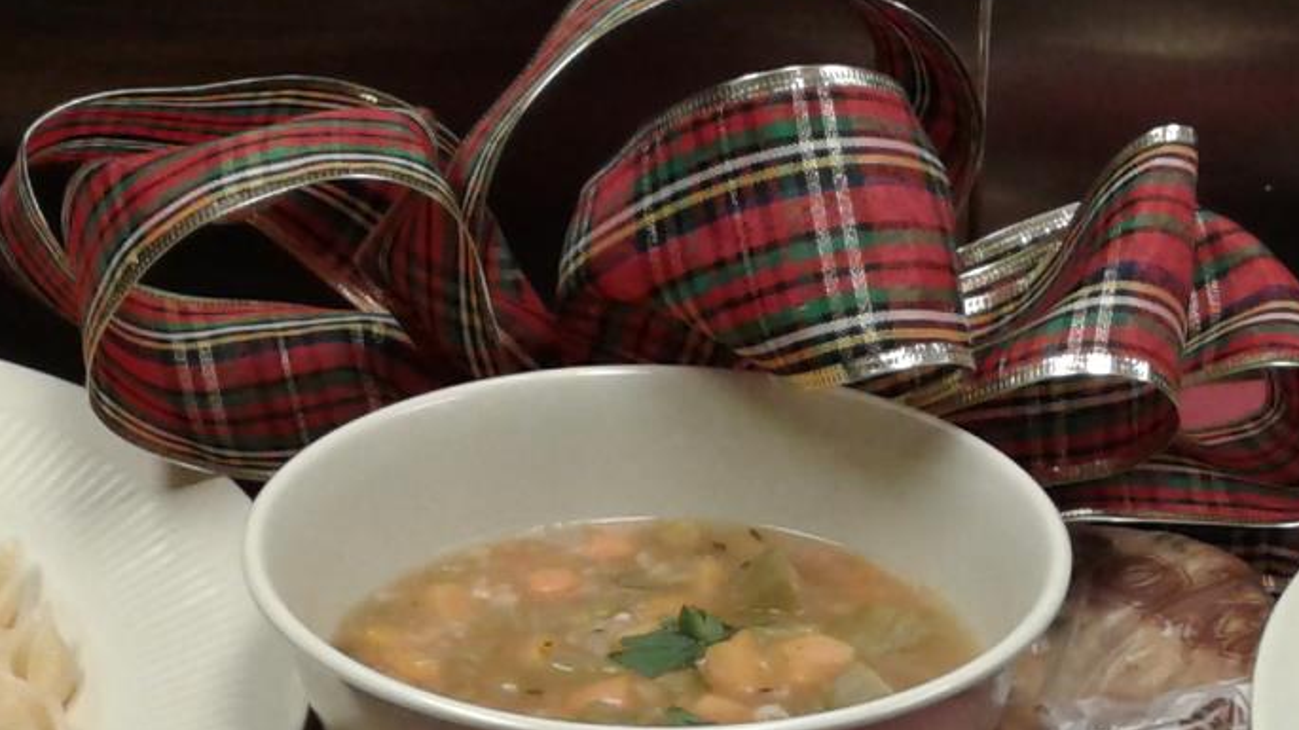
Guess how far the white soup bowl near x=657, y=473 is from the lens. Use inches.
About 29.6 inches.

